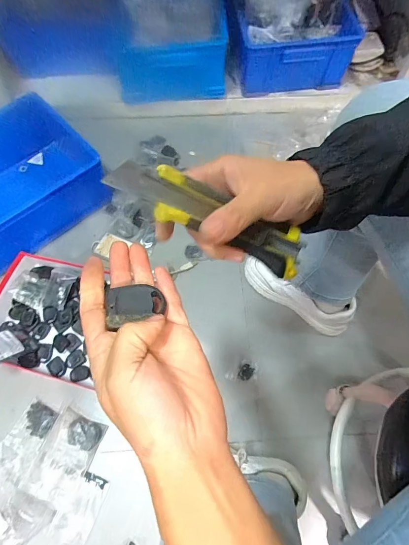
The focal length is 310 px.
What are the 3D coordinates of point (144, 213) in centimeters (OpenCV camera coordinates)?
(-15.2, -14.9, 77.3)

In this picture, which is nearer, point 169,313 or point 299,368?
point 169,313

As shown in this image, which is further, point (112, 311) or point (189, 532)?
point (112, 311)

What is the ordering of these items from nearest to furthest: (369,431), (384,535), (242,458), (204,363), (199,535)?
(199,535), (204,363), (384,535), (242,458), (369,431)

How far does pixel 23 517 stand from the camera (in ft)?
1.69

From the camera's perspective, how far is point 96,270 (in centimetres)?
21.3

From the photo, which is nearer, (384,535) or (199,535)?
(199,535)

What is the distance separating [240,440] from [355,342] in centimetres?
31.2

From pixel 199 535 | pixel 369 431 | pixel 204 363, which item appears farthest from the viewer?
pixel 369 431

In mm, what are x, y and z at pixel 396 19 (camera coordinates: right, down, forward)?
(639, -838, 1020)

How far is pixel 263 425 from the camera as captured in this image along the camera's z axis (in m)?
0.60

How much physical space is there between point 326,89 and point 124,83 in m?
0.57

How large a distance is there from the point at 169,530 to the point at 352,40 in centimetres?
103.6

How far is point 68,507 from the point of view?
531 mm

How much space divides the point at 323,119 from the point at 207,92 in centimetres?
33.2

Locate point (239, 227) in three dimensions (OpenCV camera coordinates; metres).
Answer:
(0.021, -0.027, 0.186)

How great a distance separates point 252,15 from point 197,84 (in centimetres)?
19.8

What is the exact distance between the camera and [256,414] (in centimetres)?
61.3

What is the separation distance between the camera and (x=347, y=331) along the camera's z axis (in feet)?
2.16

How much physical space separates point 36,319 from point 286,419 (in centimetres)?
56.3

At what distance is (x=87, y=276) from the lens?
0.691 feet

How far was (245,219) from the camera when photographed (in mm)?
186

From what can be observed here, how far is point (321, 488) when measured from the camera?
1.834 ft
